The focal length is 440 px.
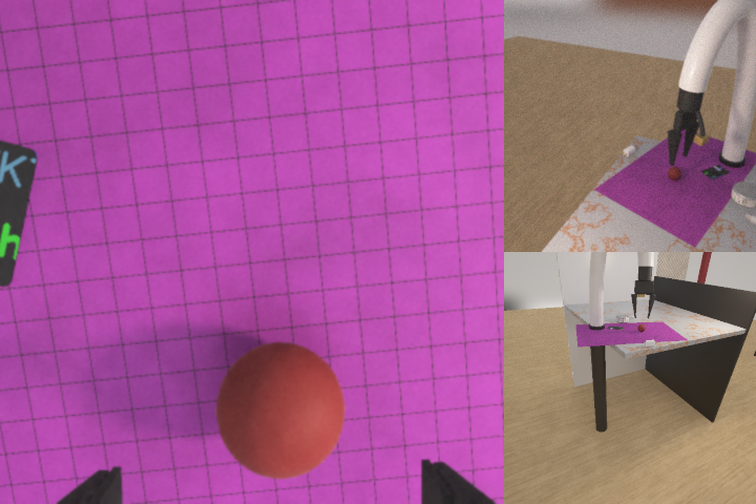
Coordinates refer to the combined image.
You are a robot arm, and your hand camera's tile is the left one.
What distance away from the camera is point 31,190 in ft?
0.56

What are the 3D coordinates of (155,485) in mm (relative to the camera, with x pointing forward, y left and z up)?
(182, 39, -95)

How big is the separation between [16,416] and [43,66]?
0.445 feet

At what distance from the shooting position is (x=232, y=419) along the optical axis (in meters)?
0.14

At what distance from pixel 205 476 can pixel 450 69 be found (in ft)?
0.60

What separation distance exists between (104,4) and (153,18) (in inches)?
0.73

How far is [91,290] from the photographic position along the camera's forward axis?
0.574 feet

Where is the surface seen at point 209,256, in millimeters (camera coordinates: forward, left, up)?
(170, 16, -2)

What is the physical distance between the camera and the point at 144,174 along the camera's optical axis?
0.17 meters

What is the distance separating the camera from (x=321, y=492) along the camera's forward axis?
17.8 cm

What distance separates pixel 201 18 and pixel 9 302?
0.425 ft

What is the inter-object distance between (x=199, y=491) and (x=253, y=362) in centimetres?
7.6

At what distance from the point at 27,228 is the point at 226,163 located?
80mm

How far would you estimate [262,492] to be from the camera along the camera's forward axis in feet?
0.59

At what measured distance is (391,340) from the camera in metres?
0.17

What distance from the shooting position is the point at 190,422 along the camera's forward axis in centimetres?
17.8

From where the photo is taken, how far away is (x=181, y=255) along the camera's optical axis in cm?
17.1

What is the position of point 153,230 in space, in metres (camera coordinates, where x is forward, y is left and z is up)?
(0.171, 0.037, 0.008)
